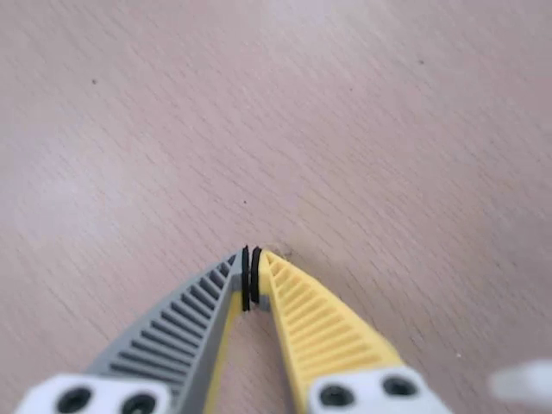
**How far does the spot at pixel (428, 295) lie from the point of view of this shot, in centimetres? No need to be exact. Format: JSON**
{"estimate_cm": 13}

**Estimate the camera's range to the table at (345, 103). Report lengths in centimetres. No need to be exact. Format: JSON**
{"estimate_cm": 14}

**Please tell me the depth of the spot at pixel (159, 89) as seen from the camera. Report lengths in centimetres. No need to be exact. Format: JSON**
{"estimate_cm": 14}

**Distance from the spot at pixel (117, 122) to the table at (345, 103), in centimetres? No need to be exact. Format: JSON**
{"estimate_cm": 8}

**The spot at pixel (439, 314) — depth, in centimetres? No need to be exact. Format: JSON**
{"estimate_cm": 13}

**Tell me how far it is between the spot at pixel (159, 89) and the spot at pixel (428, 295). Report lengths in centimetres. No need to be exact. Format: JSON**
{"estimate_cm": 12}

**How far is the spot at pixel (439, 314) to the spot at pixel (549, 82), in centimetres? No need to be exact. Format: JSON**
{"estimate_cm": 9}

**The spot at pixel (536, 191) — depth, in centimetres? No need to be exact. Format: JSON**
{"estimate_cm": 13}

